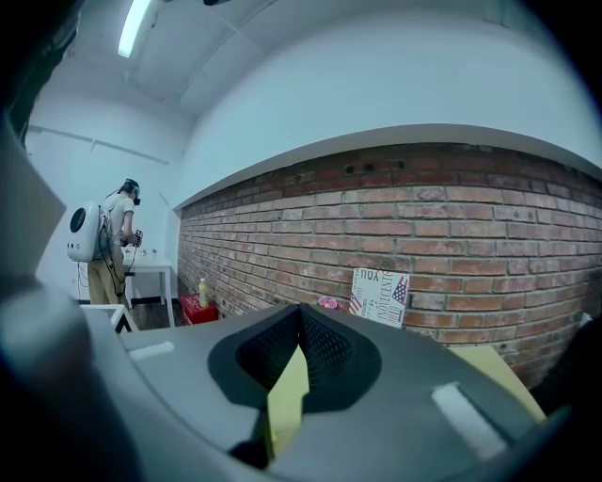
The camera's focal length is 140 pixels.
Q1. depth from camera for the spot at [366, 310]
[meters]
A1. 0.383m

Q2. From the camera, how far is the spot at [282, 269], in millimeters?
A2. 635mm

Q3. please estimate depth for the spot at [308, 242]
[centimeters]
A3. 57.6cm

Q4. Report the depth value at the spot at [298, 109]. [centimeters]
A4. 49.8cm

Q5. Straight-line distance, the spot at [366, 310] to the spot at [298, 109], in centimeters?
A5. 81.3cm

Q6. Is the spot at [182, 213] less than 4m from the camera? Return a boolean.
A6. true

